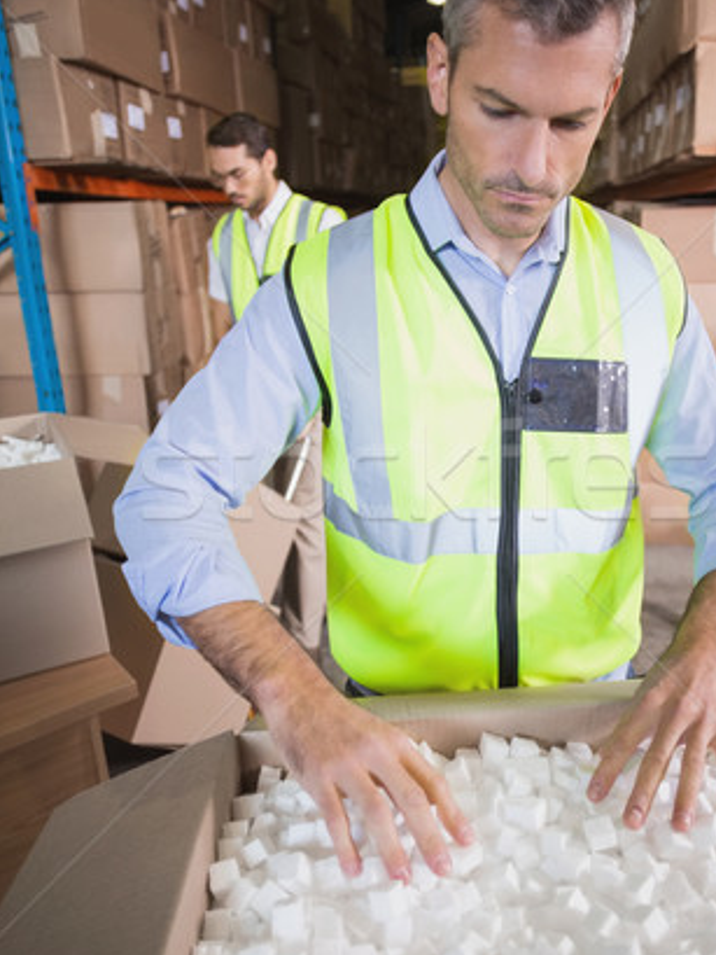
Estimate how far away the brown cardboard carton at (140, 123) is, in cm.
293.0
